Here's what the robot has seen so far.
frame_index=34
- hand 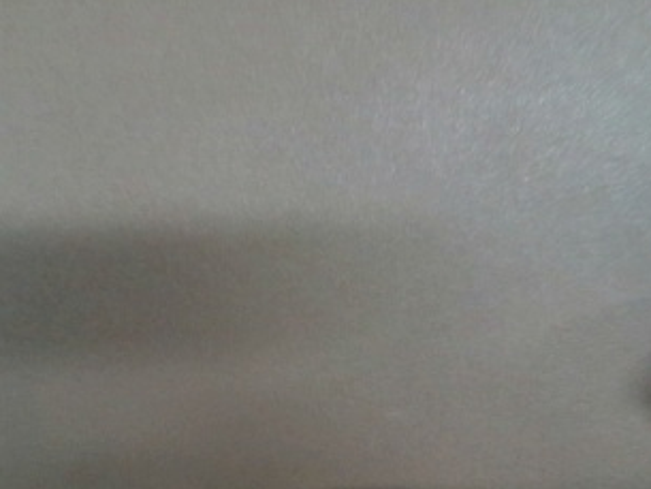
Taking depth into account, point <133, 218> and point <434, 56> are 82 mm apart.
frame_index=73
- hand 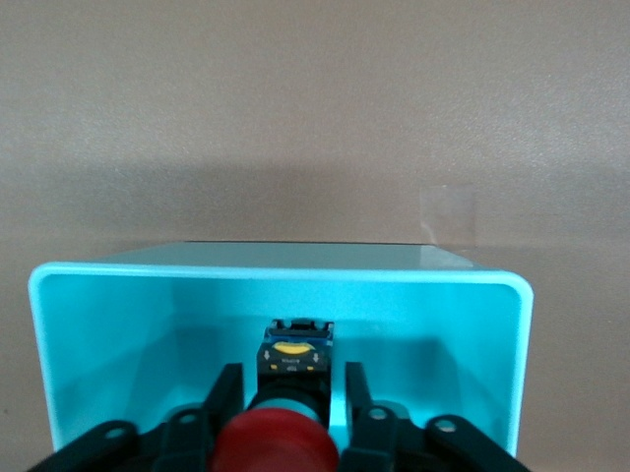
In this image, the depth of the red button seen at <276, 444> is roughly 107 mm.
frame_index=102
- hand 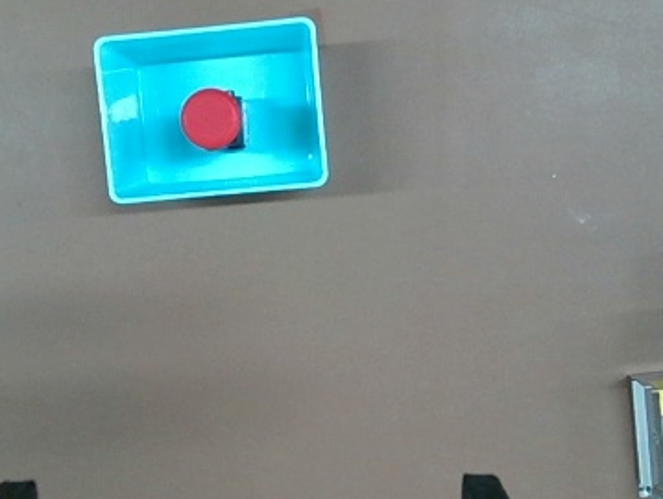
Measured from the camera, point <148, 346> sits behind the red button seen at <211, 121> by 99 mm.
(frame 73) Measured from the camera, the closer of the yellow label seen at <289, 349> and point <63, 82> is the yellow label seen at <289, 349>.
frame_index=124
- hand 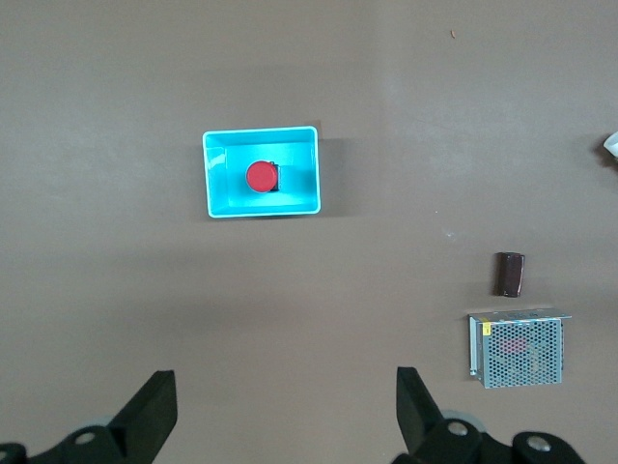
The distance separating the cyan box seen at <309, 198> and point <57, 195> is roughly 380 mm.
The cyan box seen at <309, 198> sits 548 mm from the camera.
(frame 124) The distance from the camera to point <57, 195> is 559 mm.
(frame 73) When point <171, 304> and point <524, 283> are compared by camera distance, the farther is point <171, 304>.
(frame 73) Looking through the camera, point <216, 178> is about 181 mm away.
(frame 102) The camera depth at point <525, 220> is 543 mm.
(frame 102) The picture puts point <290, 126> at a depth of 533 mm.
